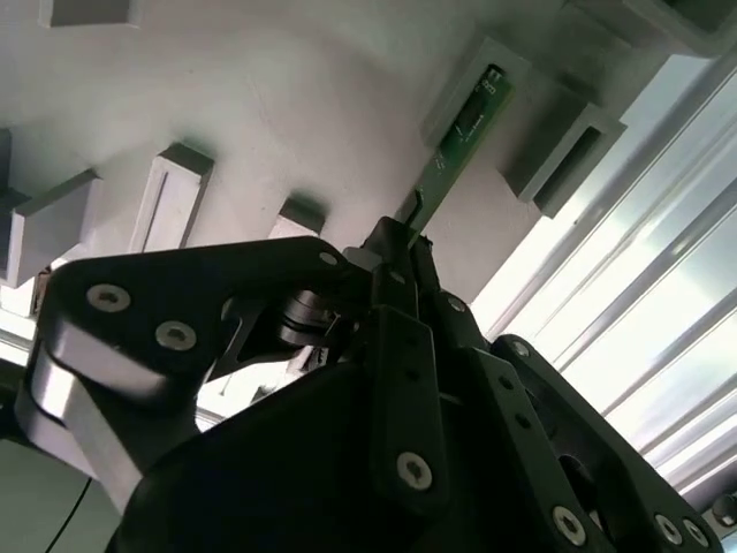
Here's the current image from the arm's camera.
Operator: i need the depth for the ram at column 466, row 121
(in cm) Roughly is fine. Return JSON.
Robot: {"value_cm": 14}
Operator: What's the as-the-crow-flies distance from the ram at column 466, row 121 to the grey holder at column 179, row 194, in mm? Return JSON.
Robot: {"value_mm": 106}
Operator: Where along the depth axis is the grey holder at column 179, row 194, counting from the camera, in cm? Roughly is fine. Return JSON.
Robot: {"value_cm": 17}
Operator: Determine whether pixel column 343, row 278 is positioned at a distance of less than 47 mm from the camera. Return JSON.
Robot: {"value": false}
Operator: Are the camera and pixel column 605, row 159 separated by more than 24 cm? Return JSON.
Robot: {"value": false}
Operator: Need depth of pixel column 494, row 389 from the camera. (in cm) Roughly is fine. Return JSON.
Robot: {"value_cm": 9}
